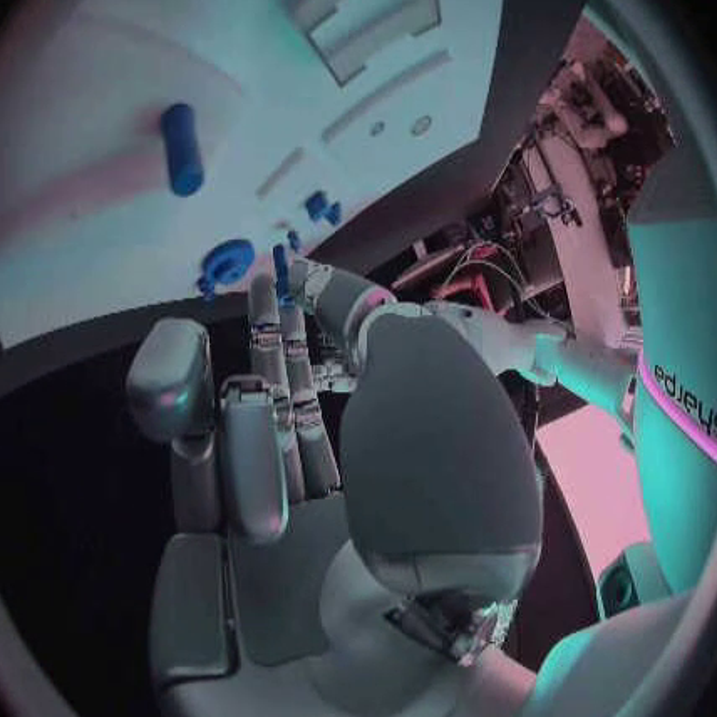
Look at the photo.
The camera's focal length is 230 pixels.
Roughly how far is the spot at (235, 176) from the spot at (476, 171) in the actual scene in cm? 40.4 cm
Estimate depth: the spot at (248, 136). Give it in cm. 10.9 cm
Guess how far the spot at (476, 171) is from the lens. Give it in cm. 33.0 cm
